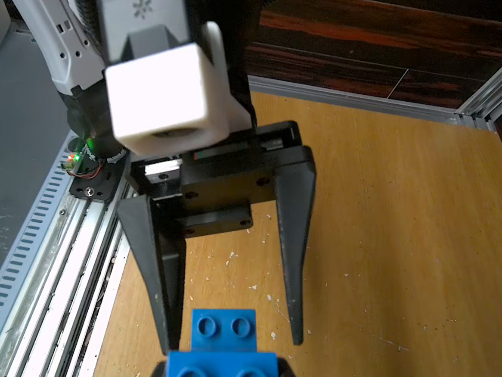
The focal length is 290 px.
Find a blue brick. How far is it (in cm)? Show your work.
Position in the image: (222, 327)
Edges: (192, 329), (256, 330)
Size in the image = sqrt((256 - 192)^2 + (330 - 329)^2) = 64 px
True size ≈ 2.2 cm
Depth = focal length * true size / size in the image = 290 * 2.2 / 64 = 10.0 cm
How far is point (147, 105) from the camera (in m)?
0.082
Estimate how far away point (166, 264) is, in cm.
15.1
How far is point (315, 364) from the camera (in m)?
0.393
